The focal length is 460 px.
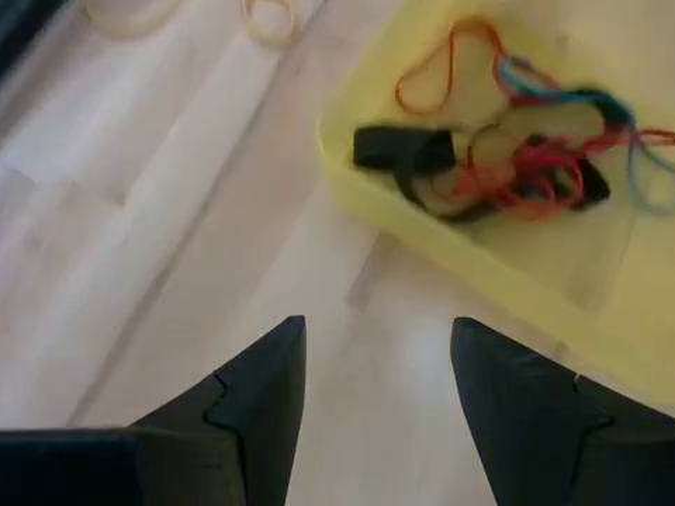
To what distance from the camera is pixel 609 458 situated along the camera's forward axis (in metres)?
0.054

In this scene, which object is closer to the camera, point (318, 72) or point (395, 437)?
point (395, 437)

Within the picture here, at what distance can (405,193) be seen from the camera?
242mm

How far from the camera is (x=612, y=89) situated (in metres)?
0.283

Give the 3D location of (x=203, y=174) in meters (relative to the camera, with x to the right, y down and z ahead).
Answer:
(-0.075, -0.043, 0.254)

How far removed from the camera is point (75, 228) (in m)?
0.243

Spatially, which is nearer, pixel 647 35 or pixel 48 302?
pixel 48 302

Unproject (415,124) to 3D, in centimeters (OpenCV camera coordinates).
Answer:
(4.6, -7.5, 26.7)

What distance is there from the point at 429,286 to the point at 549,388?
0.594 ft

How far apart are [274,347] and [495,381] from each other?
4.1 cm

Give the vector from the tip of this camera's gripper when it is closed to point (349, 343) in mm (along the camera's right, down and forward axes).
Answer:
(-4, 28, 131)

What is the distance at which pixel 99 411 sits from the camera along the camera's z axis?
0.225 meters

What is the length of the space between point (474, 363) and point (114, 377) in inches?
7.89

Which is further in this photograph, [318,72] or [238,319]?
[318,72]

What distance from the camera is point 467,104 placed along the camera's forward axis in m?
0.273

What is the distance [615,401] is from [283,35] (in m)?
0.271

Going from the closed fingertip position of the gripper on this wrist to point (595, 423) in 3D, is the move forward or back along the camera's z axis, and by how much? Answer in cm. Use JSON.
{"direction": "back", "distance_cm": 5.0}

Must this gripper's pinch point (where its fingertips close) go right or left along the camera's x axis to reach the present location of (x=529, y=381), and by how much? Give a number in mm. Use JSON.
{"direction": "right", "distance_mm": 20}

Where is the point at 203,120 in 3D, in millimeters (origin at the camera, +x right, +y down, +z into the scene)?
(-77, -76, 261)

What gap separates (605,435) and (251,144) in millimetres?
236

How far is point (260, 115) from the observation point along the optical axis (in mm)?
264

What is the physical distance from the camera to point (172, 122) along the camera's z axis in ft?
0.850

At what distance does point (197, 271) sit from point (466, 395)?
0.590ft

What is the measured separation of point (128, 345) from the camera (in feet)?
0.762

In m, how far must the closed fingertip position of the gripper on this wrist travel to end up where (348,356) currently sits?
0.134

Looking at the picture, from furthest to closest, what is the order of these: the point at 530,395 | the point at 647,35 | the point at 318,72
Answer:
the point at 647,35, the point at 318,72, the point at 530,395

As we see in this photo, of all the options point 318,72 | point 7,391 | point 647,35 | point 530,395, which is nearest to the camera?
point 530,395
